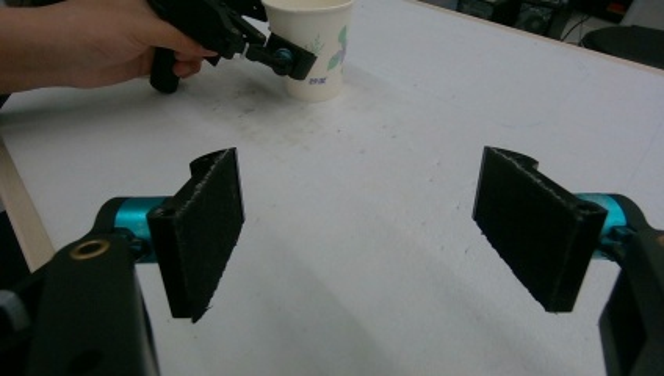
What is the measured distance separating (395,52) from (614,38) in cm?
95.0

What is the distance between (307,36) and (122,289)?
0.240 meters

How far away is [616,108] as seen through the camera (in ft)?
0.979

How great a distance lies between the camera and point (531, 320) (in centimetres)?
16.5

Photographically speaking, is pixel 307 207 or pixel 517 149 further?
pixel 517 149

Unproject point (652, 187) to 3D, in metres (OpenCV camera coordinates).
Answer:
(0.218, 0.000, 0.230)

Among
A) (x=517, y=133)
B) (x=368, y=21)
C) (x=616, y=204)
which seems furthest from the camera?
(x=368, y=21)

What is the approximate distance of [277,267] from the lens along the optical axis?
0.186 m

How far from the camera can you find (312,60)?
0.268 m

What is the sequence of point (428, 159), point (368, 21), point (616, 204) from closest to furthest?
point (616, 204) < point (428, 159) < point (368, 21)

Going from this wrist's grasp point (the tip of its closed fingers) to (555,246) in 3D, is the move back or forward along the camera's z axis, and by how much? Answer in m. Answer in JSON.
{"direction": "back", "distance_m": 0.035}

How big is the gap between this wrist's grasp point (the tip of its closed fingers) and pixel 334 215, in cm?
10.1

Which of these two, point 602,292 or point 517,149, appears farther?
point 517,149

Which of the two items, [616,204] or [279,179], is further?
[279,179]

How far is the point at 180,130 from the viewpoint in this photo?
0.275 metres

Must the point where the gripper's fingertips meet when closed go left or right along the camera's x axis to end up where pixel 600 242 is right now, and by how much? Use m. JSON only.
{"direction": "right", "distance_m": 0.053}

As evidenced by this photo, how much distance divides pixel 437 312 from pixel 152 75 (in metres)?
0.297

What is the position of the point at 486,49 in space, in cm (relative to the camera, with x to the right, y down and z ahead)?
(17.6, -15.7, 38.6)

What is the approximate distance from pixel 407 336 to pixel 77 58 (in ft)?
0.928

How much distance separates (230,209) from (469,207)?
6.49 inches

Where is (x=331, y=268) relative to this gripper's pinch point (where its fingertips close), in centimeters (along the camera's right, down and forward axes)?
(-0.9, 3.8, 7.3)

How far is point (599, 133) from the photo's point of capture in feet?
0.894

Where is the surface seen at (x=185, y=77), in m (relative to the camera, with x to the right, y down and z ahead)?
(-0.131, -0.099, 0.305)

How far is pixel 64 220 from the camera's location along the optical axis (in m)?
0.210

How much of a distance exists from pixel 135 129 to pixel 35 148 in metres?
0.072

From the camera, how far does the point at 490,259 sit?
0.622ft

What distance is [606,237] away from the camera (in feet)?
0.255
